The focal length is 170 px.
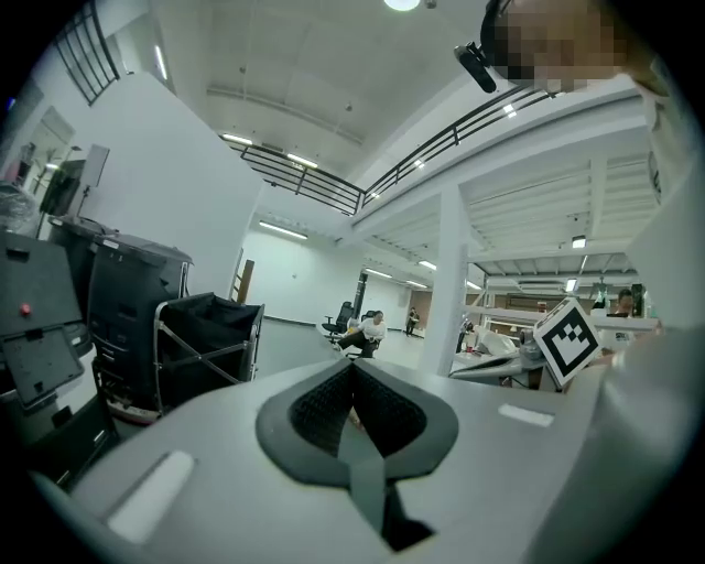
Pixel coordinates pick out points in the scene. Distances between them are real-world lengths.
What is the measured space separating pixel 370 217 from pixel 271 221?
2577 millimetres

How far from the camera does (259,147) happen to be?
2721 millimetres

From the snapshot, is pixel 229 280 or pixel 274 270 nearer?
pixel 229 280

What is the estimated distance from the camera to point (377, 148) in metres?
3.74

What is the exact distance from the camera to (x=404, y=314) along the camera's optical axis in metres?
5.91

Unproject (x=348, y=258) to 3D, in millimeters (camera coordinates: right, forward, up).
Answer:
(-111, 4959, 633)

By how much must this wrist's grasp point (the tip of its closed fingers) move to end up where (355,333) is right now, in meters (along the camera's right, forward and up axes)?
(0.051, 3.192, -1.049)

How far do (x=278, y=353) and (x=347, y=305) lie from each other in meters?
2.41

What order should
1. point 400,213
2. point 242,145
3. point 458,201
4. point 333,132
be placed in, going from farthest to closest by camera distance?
1. point 333,132
2. point 242,145
3. point 400,213
4. point 458,201

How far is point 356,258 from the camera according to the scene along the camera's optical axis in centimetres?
507.5

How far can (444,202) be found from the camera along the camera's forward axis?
154.9 cm

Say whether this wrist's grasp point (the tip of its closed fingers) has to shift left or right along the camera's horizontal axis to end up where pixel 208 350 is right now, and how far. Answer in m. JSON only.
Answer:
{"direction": "left", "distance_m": 0.687}

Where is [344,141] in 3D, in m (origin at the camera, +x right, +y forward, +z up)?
(-0.260, 4.448, 4.428)

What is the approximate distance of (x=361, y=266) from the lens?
515.9cm

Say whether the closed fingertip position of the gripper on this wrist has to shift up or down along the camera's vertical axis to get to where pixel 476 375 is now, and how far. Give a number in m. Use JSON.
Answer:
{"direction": "down", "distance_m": 0.061}

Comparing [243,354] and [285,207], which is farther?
[285,207]

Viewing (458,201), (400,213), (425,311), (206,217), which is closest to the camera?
(206,217)

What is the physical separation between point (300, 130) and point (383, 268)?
17.480 ft

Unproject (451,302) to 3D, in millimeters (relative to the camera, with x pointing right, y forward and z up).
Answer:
(832, 1279, -195)

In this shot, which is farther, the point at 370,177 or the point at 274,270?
the point at 370,177

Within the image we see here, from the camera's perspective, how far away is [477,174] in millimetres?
1218

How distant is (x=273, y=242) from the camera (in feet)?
13.27

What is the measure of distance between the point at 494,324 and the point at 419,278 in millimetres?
3208

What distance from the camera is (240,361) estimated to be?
2.235 feet

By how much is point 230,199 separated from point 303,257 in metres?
3.08

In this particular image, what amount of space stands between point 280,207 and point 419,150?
2.83 meters

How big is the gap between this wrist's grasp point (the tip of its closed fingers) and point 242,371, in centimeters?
89.0
